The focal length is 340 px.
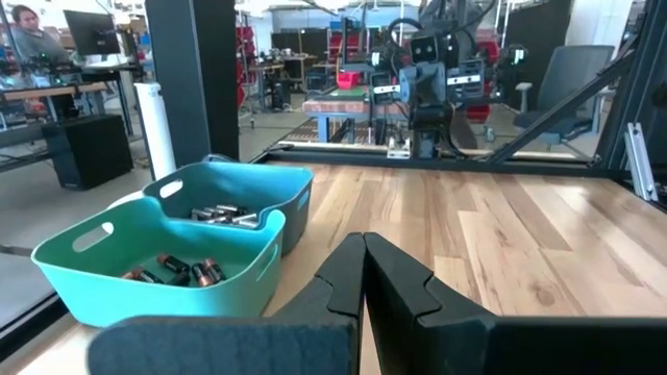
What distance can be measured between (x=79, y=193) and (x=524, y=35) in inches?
185.54

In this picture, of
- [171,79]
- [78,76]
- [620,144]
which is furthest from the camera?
[78,76]

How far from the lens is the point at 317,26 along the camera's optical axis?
4.890 m

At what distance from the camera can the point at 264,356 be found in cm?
3.6

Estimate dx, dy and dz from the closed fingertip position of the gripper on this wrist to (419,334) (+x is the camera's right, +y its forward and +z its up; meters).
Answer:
(0.004, -0.053, -0.005)

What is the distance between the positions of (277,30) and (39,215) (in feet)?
12.684

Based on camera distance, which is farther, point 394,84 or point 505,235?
point 394,84

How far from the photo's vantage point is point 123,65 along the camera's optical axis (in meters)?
3.816

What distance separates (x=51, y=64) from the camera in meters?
3.284

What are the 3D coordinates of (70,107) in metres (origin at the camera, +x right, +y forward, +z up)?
(-2.636, 3.316, 0.820)

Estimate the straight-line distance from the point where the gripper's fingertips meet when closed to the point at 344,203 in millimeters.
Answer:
464

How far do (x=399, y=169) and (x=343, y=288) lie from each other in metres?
0.690

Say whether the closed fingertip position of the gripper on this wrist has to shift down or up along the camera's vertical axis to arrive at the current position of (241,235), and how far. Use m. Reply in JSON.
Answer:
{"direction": "down", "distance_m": 0.032}

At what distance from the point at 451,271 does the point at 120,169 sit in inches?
147.05

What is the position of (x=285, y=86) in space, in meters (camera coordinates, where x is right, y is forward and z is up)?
(-0.789, 5.252, 1.609)

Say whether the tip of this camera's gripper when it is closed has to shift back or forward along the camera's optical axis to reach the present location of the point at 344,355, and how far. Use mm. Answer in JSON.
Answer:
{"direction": "back", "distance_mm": 74}

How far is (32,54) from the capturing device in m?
3.187

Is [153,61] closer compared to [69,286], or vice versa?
[69,286]

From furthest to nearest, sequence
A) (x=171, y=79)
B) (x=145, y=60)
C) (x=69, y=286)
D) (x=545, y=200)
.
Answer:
1. (x=145, y=60)
2. (x=171, y=79)
3. (x=545, y=200)
4. (x=69, y=286)

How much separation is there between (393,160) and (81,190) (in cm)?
329.1

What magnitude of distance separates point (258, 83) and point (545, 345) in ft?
17.997

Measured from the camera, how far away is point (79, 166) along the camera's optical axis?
9.615ft

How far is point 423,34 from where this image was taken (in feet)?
1.805

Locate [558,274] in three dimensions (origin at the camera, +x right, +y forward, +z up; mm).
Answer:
(256, 385, -97)

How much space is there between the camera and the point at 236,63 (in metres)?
3.390

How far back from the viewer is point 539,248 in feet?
1.433
